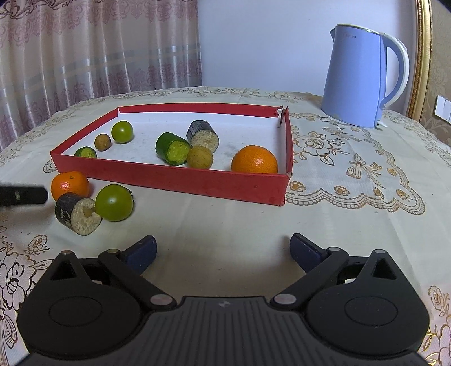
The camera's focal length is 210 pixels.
**Question:** Hit the blue kettle sideways toward the nearest side edge of the frame. Which way is that, left or right?
**Answer:** right

**Question:** Suppose the blue kettle and the small orange at (251, 159) were aligned directly in front of the lens, one behind the other. Which would hide the other, the small orange at (251, 159) or the blue kettle?
**Answer:** the small orange

**Question:** Which is nearer the right edge of the frame, the small orange at (251, 159) or the blue kettle?
**Answer:** the blue kettle

**Question:** Panning which way, left or right, would bring the embroidered cream cloth at (362, 189) through the centre of the view before it exits?
**Answer:** right

